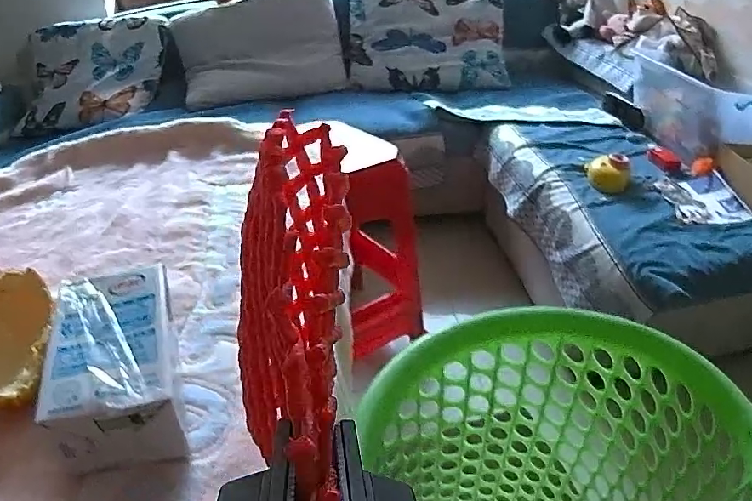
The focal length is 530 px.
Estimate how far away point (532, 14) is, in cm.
179.0
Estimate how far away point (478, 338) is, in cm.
33.5
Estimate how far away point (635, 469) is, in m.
0.34
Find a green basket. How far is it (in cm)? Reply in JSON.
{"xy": [586, 439], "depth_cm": 36.7}
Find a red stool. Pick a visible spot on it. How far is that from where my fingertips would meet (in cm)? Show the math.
Where the fingertips would meet: at (318, 447), depth ≈ 12.9 cm
Red stool: at (378, 178), depth ≈ 91.1 cm
Ahead = object depth − fingertip depth = 91.1 − 12.9 = 78.2 cm
Right of the fingertips ≈ 11.2 cm
Down from the fingertips ≈ -25.7 cm
Distance = √(ahead² + right² + down²) = √(78.2² + 11.2² + (-25.7)²) = 83.1 cm
